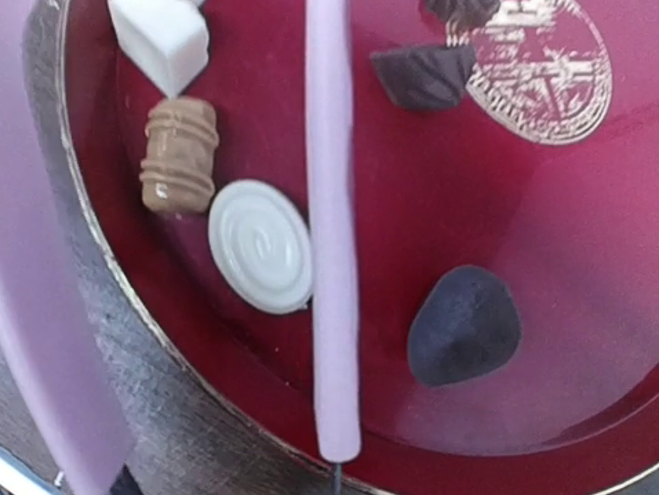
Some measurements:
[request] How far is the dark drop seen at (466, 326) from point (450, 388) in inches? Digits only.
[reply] 1.2
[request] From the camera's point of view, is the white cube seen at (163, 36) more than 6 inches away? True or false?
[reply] false
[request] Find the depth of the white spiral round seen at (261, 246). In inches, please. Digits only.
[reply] 4.6
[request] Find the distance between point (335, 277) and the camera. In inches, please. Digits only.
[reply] 3.3
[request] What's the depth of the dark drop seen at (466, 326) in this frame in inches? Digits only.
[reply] 4.6
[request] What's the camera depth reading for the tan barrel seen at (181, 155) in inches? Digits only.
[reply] 4.5
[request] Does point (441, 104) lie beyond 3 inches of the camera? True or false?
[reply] true
